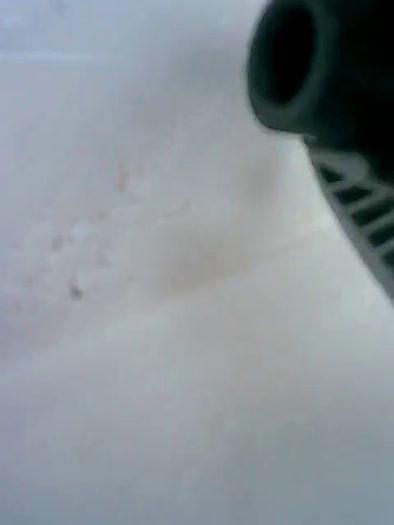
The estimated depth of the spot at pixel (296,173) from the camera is 6.1 in.
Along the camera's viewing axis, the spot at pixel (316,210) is 5.9 in out.
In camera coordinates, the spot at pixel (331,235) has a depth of 5.8 in.
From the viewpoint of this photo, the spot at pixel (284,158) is 6.2 in away.
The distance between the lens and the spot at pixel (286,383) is 5.8 in.
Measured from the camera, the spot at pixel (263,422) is 5.8 in away.
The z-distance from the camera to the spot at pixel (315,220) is 5.9 in.
